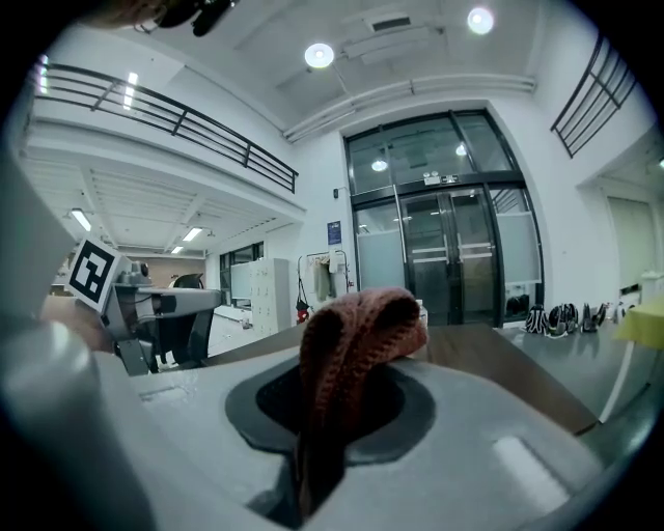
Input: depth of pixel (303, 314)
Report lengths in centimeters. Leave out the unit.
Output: 278.7
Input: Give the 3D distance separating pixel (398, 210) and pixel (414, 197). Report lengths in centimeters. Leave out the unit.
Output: 38.3
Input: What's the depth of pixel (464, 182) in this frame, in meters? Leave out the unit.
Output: 2.044
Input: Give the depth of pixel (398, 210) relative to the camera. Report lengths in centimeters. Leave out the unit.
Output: 264.7
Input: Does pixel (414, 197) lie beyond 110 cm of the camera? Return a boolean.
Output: true
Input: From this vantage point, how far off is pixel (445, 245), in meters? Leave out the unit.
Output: 2.317
